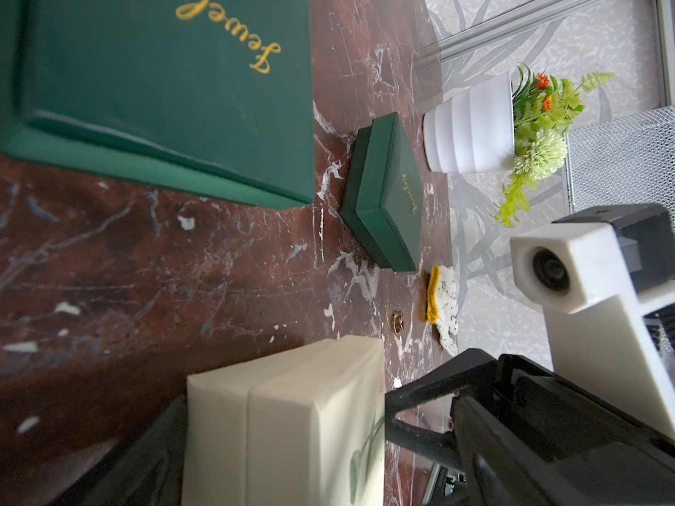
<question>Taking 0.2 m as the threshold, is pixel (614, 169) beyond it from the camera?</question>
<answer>yes</answer>
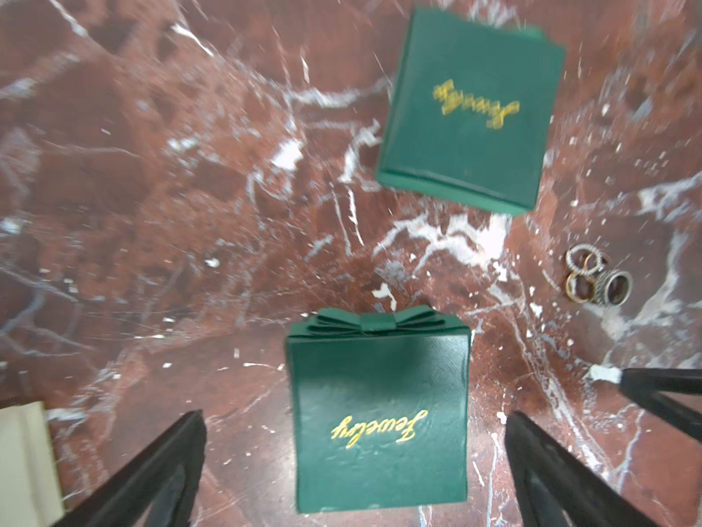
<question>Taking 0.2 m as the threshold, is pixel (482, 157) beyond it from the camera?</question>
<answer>no</answer>
